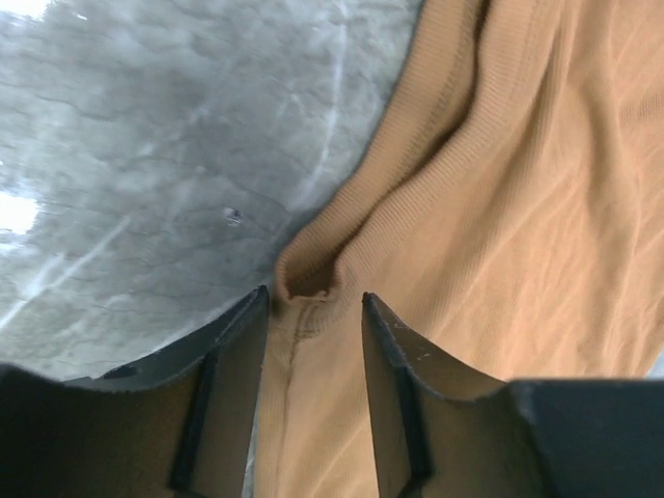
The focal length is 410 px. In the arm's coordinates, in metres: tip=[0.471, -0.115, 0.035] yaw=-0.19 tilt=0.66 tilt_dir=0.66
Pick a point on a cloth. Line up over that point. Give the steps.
Cloth: pixel (499, 213)
Spot straight below the gripper: (294, 278)
Error right in the picture ~ 0.101 m
Error up in the picture ~ 0.017 m
Picture right, in the arm's axes = (cos(yaw), sin(yaw)) = (cos(-0.19), sin(-0.19)) = (0.982, -0.189)
Picture up, in the arm's axes = (-sin(yaw), cos(yaw)) = (0.189, 0.982)
Move = error right * picture right + error up * picture up = 0.101 * (0.982, -0.189) + 0.017 * (0.189, 0.982) = (0.102, -0.002) m
New position = tip + move = (0.471, -0.115) + (0.102, -0.002) = (0.573, -0.117) m
Length of the move = sqrt(0.102**2 + (-0.002)**2) = 0.102 m
Lined up before moving (within 0.02 m)? 0.102 >= 0.02, so no
